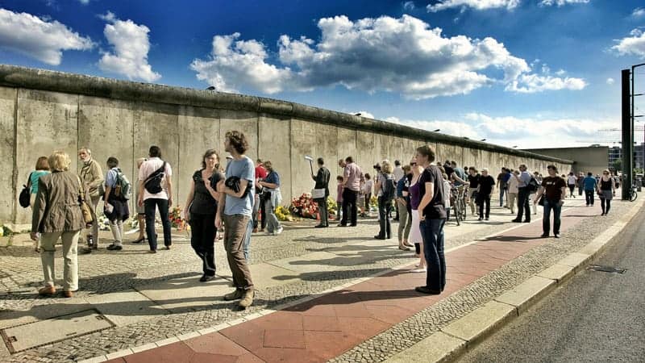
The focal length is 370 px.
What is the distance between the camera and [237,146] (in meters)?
3.99

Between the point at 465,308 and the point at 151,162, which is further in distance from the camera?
the point at 151,162

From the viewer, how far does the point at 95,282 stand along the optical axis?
4.62 meters

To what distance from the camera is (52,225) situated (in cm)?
413

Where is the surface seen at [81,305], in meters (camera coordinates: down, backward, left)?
(1.28, -3.87, 2.49)

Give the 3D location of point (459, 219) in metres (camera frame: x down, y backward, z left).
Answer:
(1.17, -11.62, -4.25)

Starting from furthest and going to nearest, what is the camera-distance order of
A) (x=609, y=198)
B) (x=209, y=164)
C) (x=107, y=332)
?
1. (x=609, y=198)
2. (x=209, y=164)
3. (x=107, y=332)

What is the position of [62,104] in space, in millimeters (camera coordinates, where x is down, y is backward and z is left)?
(-1659, -8055, 5604)

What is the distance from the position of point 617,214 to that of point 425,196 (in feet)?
45.0

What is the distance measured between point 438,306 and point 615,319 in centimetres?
186

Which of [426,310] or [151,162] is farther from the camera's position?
[151,162]

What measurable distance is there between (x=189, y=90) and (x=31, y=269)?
589 cm

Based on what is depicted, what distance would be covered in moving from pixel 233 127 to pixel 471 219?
26.4 ft

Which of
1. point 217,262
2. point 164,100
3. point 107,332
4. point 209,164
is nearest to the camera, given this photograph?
point 107,332

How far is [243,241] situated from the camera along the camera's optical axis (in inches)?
158

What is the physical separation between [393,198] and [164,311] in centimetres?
539

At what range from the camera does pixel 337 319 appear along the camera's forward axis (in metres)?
3.62

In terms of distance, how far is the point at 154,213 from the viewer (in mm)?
6285

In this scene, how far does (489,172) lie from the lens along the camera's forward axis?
25641 mm

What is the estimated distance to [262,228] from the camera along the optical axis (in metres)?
9.14

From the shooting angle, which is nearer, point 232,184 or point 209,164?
point 232,184

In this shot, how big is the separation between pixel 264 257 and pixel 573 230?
837cm

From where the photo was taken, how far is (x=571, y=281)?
5.50 m
